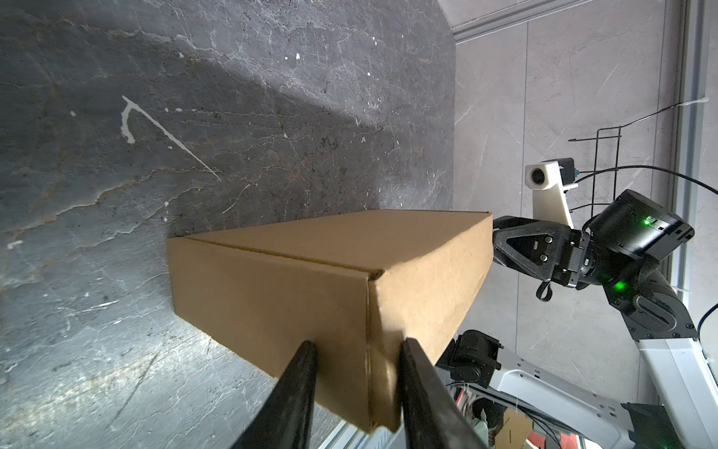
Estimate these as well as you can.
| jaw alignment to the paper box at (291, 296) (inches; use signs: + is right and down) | (-1, -1) |
